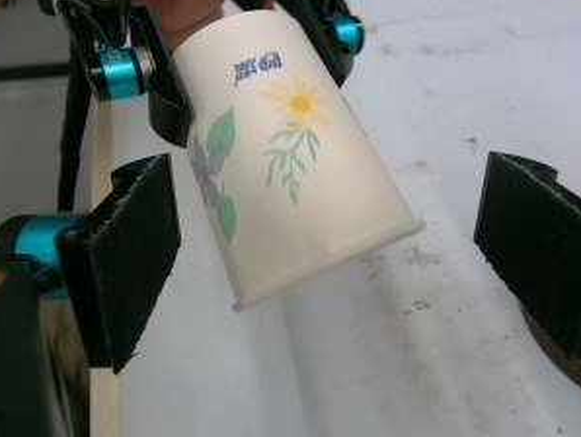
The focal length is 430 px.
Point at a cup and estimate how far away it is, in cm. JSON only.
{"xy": [305, 201], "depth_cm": 11.6}
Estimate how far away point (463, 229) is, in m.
0.27
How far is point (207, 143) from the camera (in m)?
0.13
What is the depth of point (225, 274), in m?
0.24
